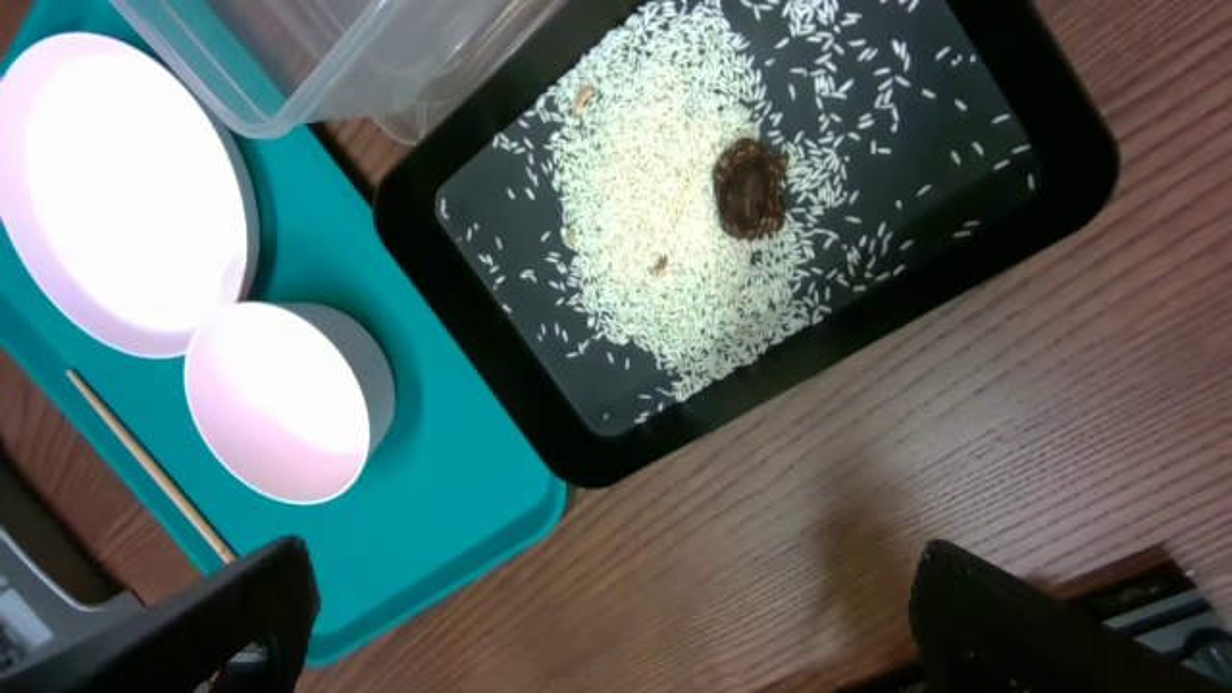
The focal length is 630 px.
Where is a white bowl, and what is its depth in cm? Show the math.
Position in the image: (289, 378)
Edges: (189, 403), (393, 403)
Apparent size = 393 - 189 = 204 px
Actual size ≈ 12.0 cm
Depth = focal length × actual size / apparent size = 630 × 12.0 / 204 = 37.1 cm
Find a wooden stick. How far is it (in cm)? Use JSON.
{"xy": [122, 432], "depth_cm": 44.8}
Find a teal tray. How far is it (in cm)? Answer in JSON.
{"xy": [455, 499], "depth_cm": 39.2}
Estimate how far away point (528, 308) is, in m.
0.34
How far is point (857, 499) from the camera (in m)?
0.33
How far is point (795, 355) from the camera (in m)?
0.30
